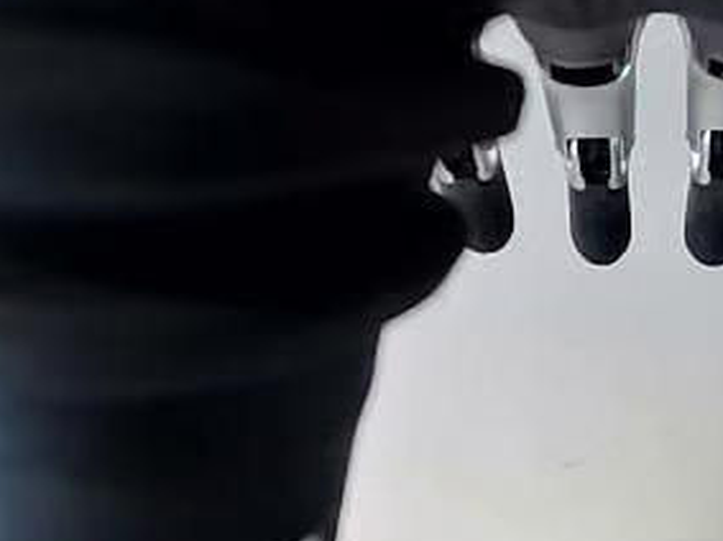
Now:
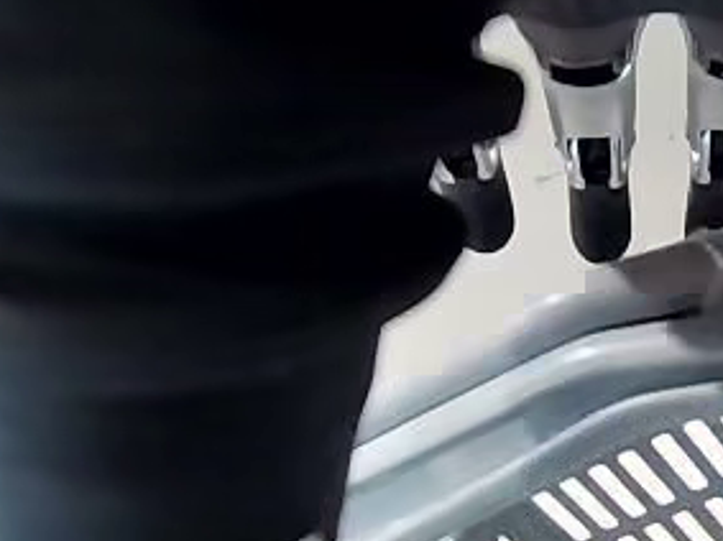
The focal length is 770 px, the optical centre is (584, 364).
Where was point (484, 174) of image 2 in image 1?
on the gripper
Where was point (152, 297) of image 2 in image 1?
on the gripper
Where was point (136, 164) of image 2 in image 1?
on the gripper
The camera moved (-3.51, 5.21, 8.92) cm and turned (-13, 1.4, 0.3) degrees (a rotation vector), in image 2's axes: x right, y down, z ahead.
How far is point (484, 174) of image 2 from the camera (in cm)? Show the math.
Match in image 1: it moves with the camera, so can't triangulate
Depth ≈ 17.3 cm
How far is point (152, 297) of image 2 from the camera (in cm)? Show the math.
Match in image 1: it moves with the camera, so can't triangulate
Depth ≈ 5.3 cm
